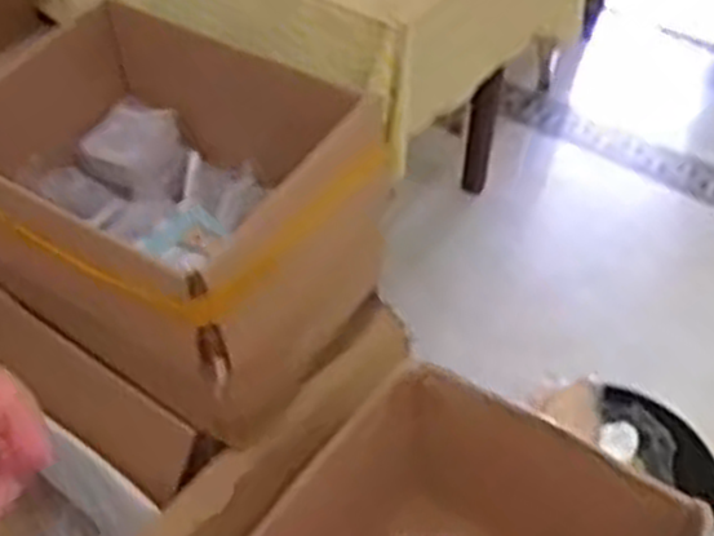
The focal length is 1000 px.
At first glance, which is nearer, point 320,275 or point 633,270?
point 320,275

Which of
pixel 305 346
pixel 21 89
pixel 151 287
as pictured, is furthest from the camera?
pixel 21 89

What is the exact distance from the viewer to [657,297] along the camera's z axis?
2178 mm

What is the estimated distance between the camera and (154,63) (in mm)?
1427

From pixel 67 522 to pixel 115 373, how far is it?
0.871 ft

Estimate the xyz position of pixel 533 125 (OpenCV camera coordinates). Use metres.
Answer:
(0.435, -0.355, 2.512)

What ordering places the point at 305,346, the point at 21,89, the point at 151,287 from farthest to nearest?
the point at 21,89 > the point at 305,346 > the point at 151,287

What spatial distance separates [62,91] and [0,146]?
12.3 cm

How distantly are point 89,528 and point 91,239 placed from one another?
20.37 inches

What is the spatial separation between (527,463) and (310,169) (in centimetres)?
49.4

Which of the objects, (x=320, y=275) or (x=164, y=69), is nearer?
(x=320, y=275)

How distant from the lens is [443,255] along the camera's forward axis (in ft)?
7.189

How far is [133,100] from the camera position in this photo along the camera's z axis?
56.85 inches

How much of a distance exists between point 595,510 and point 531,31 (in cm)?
92.0

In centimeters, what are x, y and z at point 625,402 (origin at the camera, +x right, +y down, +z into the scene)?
(38.6, 19.1, 153.6)

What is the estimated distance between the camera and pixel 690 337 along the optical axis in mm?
2108

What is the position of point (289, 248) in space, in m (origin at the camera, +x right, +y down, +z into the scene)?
(-0.076, -0.022, 1.112)

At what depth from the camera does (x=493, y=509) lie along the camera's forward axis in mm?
1378

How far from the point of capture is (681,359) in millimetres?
2060

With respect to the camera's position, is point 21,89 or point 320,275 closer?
point 320,275

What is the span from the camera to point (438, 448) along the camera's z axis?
1335mm

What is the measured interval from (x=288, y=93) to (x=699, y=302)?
1139 millimetres

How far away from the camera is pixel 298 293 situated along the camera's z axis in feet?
3.798
